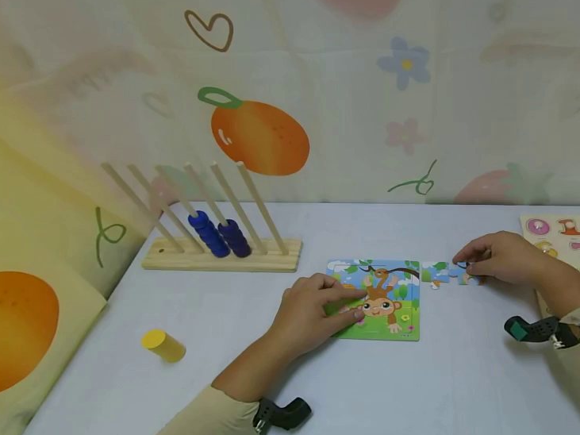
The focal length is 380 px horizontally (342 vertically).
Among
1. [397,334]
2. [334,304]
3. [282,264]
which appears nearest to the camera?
[397,334]

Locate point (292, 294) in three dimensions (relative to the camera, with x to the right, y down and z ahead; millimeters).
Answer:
(3, 120, 544)

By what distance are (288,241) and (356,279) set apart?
0.496 feet

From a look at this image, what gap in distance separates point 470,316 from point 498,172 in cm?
27.5

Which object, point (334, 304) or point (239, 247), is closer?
point (334, 304)

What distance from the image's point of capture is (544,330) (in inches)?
15.20

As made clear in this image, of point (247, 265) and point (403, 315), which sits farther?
point (247, 265)

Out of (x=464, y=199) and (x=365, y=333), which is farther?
(x=464, y=199)

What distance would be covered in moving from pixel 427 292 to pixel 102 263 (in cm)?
52.7

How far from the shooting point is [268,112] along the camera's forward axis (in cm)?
58.8

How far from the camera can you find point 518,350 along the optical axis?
449 millimetres

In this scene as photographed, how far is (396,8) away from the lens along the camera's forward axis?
436 millimetres

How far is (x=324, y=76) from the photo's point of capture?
524mm

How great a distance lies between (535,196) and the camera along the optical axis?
1.996 ft

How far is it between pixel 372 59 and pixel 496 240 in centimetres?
31.3

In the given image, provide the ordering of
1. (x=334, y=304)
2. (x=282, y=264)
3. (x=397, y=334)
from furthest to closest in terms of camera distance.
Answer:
1. (x=282, y=264)
2. (x=334, y=304)
3. (x=397, y=334)

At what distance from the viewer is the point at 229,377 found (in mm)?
459

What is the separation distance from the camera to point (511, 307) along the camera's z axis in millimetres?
495

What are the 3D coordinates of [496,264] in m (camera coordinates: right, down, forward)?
(0.278, 0.069, 0.474)

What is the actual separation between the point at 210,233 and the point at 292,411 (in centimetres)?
32.4

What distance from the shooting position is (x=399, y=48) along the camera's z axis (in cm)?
47.0

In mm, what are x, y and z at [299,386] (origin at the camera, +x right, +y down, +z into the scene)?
(11, 239, 482)

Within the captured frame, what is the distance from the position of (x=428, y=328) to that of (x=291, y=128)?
38.4cm
